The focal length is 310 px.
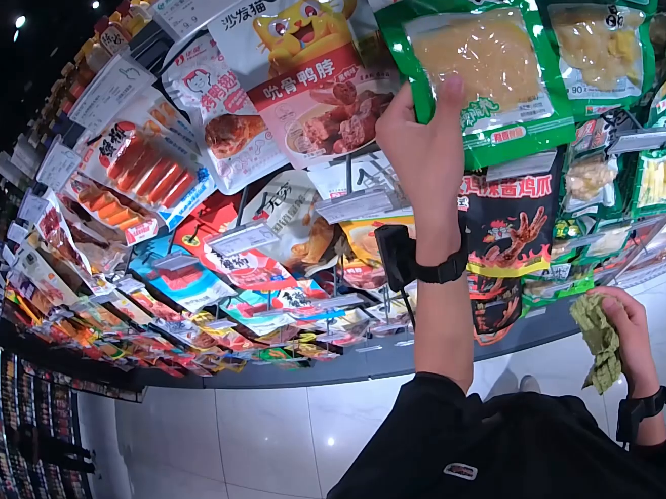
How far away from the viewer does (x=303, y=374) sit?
67.49 inches

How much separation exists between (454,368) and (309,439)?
165.9 centimetres

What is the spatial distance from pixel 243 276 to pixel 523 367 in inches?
56.17

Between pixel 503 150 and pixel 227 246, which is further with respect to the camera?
pixel 227 246

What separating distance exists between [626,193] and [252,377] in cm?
204.6

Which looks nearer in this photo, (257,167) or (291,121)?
(291,121)

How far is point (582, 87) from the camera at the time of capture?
0.233 m

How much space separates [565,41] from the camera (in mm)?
210

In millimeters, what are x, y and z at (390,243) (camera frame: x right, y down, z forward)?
(59, -6, 317)

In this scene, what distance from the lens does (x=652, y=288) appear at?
3.891 ft

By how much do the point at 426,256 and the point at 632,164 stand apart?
48.4 cm

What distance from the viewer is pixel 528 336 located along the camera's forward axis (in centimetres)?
123.1

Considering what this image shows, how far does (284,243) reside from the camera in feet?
1.870

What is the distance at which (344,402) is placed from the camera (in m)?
1.650

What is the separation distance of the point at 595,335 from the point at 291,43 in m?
0.526

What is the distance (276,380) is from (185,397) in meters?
1.058

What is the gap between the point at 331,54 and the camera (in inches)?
11.56

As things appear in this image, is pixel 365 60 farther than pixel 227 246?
No

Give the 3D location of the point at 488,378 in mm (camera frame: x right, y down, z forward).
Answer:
(775, 681, 1365)

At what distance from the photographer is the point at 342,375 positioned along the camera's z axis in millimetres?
1563

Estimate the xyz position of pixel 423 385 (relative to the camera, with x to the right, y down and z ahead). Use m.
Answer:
(0.103, 0.166, 0.340)
